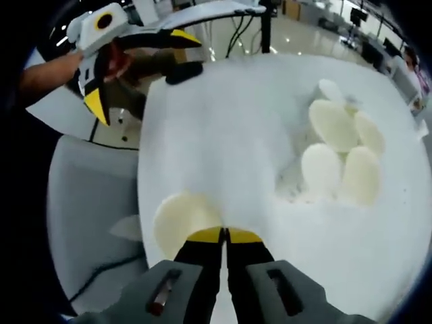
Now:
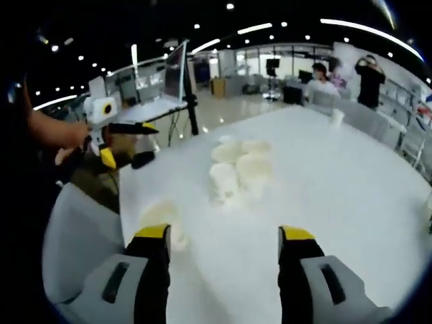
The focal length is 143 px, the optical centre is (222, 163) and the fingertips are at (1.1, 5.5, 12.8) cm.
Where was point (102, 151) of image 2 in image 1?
[87, 96]
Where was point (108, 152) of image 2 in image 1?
[96, 97]
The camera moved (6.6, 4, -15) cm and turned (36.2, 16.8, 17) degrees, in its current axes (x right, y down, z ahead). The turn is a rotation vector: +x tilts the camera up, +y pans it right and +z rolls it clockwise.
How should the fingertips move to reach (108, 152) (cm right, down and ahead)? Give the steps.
In image 1: (96, 97)
Lens distortion: noticeable, but triangulation still works here
Corrected for the turn = (96, 97) rotated by (-36.2, -16.8, -17) degrees = (-12, 249)
Parallax in x = -12 - 108 = -120 px
Pixels from centre = -12 - 222 = -234 px
Depth = (focal length · move right - pixels from centre · move ahead) / parallax = (143 · 6.6 - (-234) · (-15)) / (-120) = (943.8 - 3510) / (-120) = -2566.2 / (-120) = 21.4 cm
Right of the camera ≈ -22.5 cm
Down from the camera ≈ -2.2 cm
Offset = (right, down, depth) - fingertips = (-22.5, -2.2, 21.4) - (1.1, 5.5, 12.8) = (-23.6, -7.7, 8.6) cm
If I closed now, would that point be between the fingertips? no
